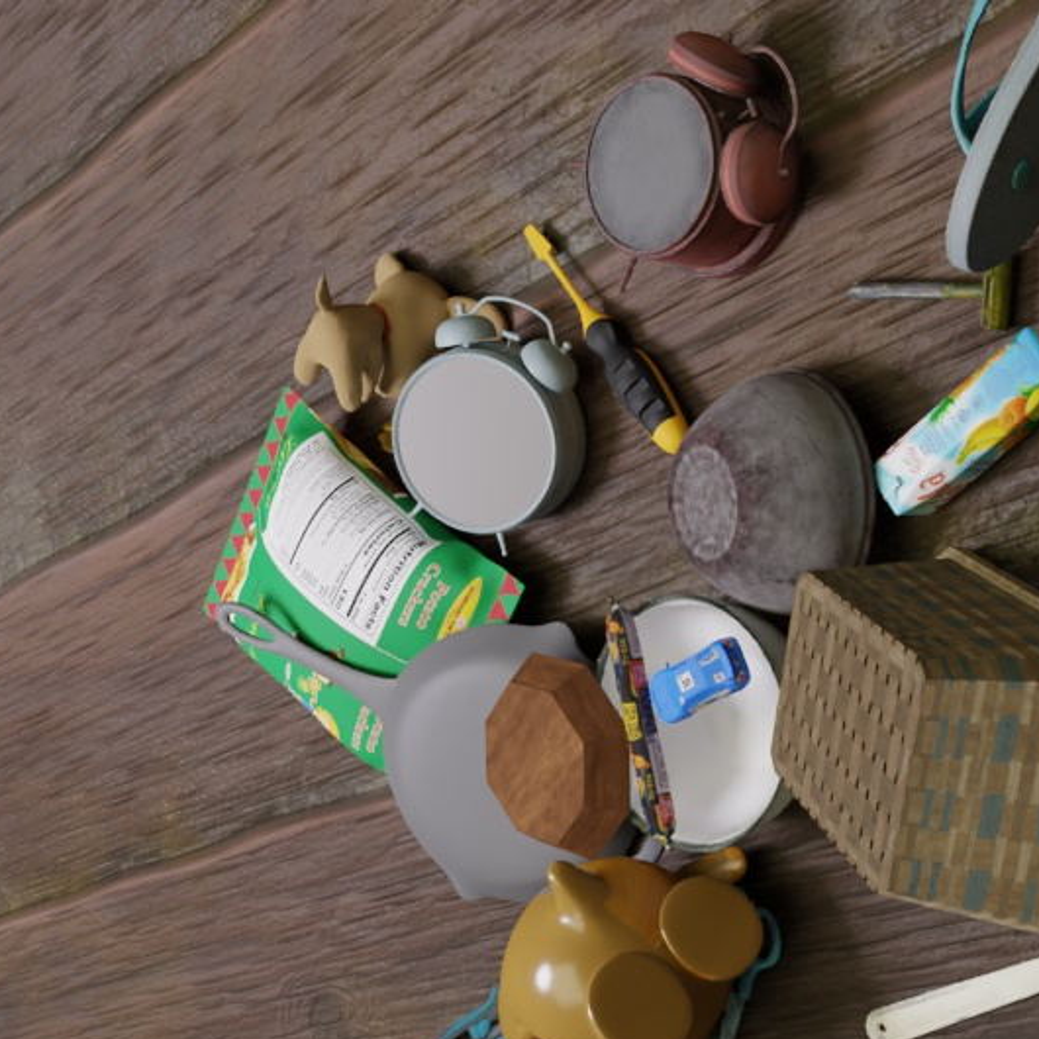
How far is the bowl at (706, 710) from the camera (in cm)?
108.6
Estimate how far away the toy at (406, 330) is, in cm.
121.3
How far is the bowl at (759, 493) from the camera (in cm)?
102.9
